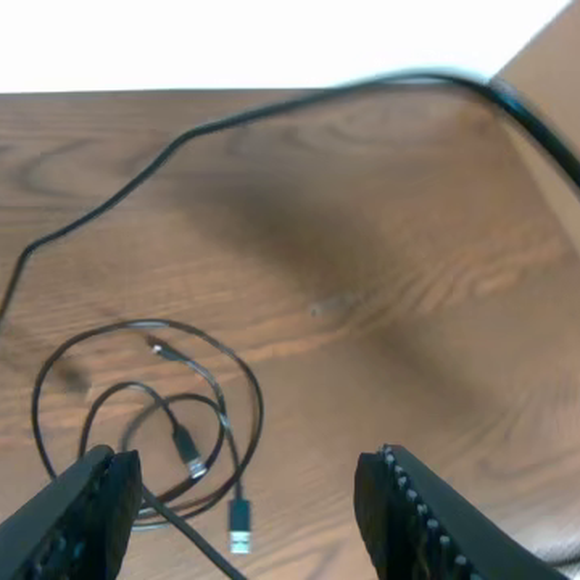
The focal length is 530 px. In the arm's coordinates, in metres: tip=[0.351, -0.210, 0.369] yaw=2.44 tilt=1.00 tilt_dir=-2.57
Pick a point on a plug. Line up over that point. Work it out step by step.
Plug: pixel (237, 506)
Going straight down, the gripper lands at: (43, 537)
Offset right in the picture ≈ 0.159 m
Offset up in the picture ≈ 0.030 m
Picture right, in the arm's axes = (cos(yaw), sin(yaw)) = (cos(2.44), sin(2.44)) = (-0.764, 0.645)
Picture up, in the arm's axes = (-sin(yaw), cos(yaw)) = (-0.645, -0.764)
Move = offset right × picture right + offset up × picture up = 0.159 × (-0.764, 0.645) + 0.030 × (-0.645, -0.764) = (-0.141, 0.080) m
Goal = tip + move = (0.351, -0.210) + (-0.141, 0.080) = (0.210, -0.130) m
Distance to move = √((-0.141)² + 0.080²) = 0.162 m
Lined up before moving (within 0.02 m)? 0.162 ≥ 0.02, so no
